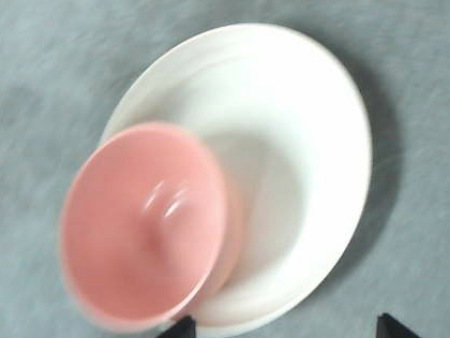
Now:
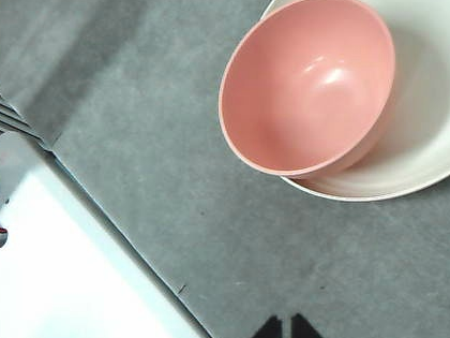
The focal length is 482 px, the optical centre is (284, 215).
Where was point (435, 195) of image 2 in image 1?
[311, 306]
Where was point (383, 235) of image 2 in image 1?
out of view
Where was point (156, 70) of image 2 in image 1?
[13, 208]
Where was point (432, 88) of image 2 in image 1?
[284, 191]
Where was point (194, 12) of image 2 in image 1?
[41, 140]
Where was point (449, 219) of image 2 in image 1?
[328, 329]
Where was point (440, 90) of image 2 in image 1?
[292, 193]
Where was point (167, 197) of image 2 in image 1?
out of view
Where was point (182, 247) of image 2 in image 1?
out of view
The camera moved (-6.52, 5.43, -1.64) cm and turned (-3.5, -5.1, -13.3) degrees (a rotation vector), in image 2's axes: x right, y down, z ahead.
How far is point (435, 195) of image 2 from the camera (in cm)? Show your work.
Same point in image 1: (311, 306)
Lens distortion: small
Without the rotation = (311, 306) rotated by (3.5, 5.1, 13.3) degrees = (335, 285)
Disparity in x = 335 - 435 = -100 px
Pixels from centre = 335 - 284 = 51 px
Depth = (focal length * move right - pixels from centre * move ahead) / disparity = (482 * (-6.52) - 51 * (-1.64)) / (-100) = (-3142.64 - (-83.64)) / (-100) = -3059 / (-100) = 30.6 cm
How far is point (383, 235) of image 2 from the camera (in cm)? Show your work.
Same point in image 1: out of view, so can't triangulate
Depth ~ 31.5 cm
